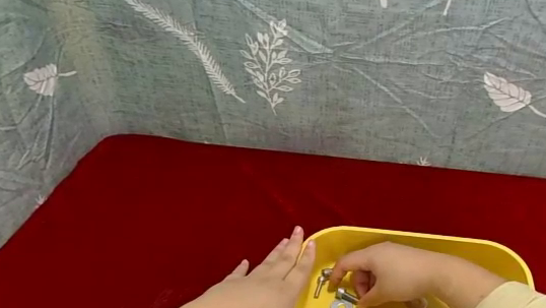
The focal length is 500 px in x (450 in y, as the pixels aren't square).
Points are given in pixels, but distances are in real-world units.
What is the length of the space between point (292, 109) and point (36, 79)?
0.975ft

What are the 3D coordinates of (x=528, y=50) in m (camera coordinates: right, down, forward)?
(0.297, -0.136, 0.547)

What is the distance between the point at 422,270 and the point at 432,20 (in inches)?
12.18

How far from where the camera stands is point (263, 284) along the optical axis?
0.472 m

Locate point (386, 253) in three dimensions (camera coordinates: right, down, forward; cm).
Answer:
(11.6, 11.4, 50.3)

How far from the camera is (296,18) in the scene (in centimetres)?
59.0

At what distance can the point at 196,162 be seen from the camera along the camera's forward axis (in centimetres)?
76.0

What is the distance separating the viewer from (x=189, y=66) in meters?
0.691

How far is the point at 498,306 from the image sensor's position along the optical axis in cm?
39.0

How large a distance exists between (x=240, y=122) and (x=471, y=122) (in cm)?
32.5

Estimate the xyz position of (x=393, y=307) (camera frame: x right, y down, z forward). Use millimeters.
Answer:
(132, 188, 534)

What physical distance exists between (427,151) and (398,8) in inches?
9.66

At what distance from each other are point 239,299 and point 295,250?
105mm

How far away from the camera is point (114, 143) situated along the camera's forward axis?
0.802m

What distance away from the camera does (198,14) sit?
2.082ft

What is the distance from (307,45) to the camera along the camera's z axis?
612mm

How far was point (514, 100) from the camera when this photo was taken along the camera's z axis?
59.7 centimetres
